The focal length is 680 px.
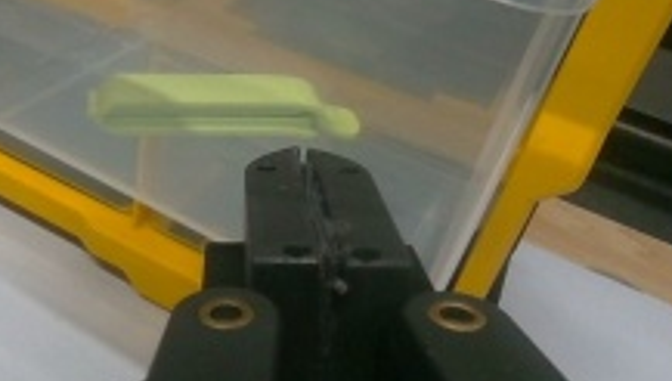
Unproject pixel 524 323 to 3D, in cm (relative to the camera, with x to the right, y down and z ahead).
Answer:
(8.4, 6.1, 32.5)

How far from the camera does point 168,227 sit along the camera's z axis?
10.42 inches

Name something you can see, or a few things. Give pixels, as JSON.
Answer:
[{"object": "pulled-out clear drawer", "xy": [277, 35]}, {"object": "green clip", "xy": [221, 106]}]

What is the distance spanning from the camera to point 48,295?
0.258m

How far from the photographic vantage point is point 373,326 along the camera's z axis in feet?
0.272

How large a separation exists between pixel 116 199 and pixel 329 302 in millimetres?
208

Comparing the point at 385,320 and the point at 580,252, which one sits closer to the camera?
the point at 385,320

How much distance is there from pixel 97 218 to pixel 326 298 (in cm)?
20.8

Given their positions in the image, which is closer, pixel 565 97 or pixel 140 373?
pixel 565 97

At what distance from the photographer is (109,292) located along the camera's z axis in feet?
0.881

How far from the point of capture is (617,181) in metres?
1.856

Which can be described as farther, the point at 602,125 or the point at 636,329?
the point at 636,329

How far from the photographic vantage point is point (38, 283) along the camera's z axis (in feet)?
0.858

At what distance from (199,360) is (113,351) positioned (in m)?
0.200

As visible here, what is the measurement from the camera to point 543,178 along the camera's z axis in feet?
0.621

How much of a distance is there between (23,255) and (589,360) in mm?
251

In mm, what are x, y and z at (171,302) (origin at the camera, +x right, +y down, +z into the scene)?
(-66, 45, 264)

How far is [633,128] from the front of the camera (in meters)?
1.898
